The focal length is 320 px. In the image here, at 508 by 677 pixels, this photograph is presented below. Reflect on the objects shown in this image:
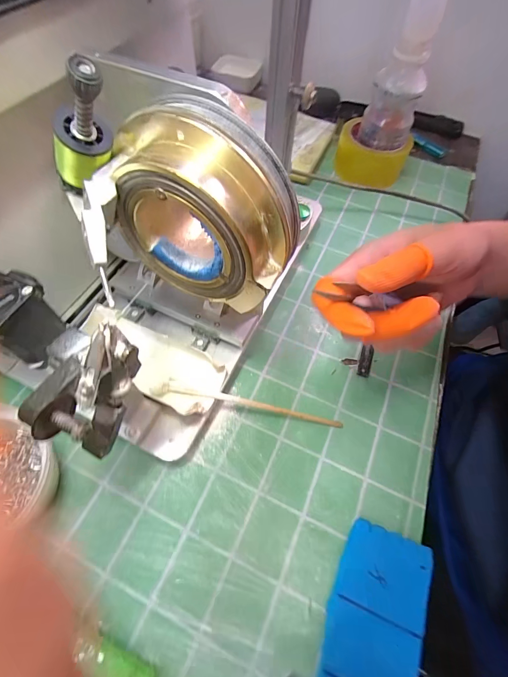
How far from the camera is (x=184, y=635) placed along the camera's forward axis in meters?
0.212

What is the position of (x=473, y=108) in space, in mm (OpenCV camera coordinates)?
(342, -358, 497)

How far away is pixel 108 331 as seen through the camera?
0.159m

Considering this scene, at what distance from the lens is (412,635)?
20.8 centimetres

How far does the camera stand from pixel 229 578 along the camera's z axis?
229 millimetres

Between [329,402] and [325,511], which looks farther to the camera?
[329,402]

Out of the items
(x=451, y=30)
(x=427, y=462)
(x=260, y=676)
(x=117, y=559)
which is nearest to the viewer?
(x=260, y=676)

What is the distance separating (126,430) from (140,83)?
0.740ft

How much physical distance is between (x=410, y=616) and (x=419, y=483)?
0.090 metres

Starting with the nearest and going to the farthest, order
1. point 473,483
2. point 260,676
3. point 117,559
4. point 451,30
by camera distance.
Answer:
1. point 260,676
2. point 117,559
3. point 473,483
4. point 451,30

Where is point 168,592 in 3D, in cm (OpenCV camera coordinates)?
(-5.9, 17.7, 22.2)

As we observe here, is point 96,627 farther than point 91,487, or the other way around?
point 91,487

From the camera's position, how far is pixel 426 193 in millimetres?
456

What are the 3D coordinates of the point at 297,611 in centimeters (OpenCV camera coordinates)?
(3.0, 18.8, 22.1)

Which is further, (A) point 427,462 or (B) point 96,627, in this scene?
(A) point 427,462

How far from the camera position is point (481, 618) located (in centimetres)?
26.2

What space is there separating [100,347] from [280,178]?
12.7cm

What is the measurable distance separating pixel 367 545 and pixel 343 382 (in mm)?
131

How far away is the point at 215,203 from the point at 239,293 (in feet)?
0.202

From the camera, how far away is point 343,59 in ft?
1.273

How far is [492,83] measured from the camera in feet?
1.544

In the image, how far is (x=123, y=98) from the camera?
181 mm

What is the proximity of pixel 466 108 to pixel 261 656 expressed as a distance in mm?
714
